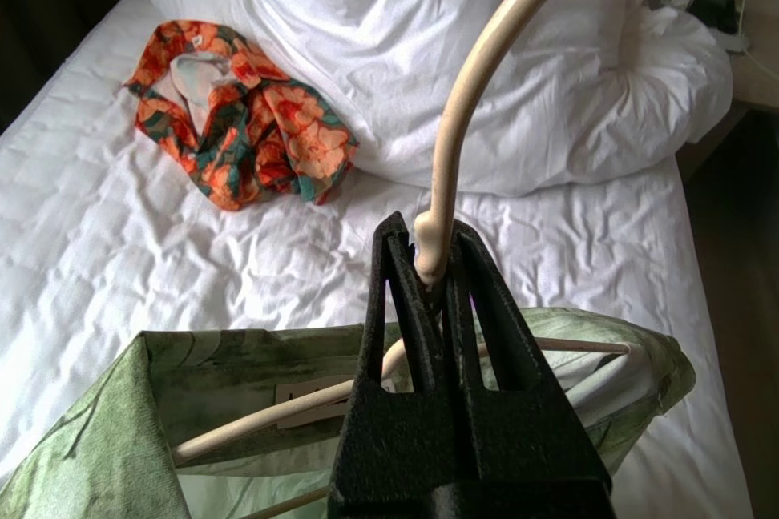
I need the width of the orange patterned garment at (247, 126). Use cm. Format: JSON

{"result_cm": 23}

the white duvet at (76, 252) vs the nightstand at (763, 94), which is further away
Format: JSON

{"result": "nightstand"}

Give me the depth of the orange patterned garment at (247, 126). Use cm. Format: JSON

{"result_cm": 77}

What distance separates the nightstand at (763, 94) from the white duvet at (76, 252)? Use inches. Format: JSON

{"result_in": 61}

